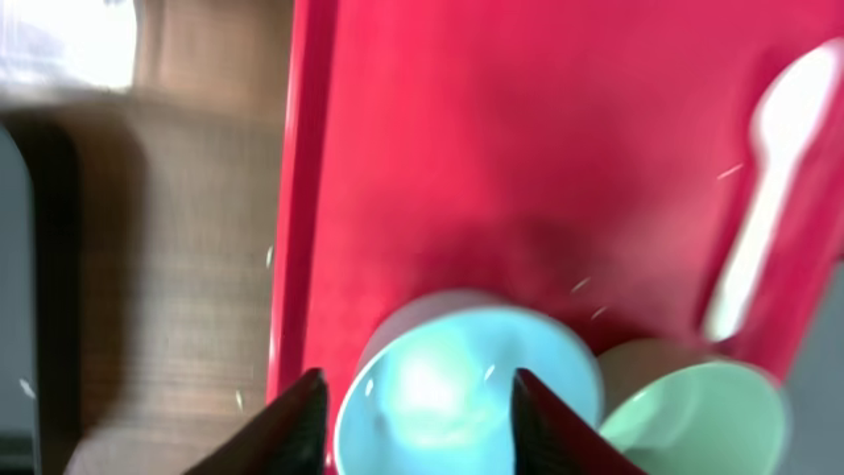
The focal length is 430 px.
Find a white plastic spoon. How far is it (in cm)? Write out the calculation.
Pixel: (786, 120)
Edges: (704, 329), (815, 49)
Size in the image = √((815 − 704)² + (329 − 49)²) = 301 px
True size ≈ 15.1 cm
Depth = focal length × true size ÷ size in the image = 430 × 15.1 ÷ 301 = 21.6 cm
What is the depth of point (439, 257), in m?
0.212
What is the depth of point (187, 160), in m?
0.181
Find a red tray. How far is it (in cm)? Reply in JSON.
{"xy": [517, 132], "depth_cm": 20.0}
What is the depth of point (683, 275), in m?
0.240
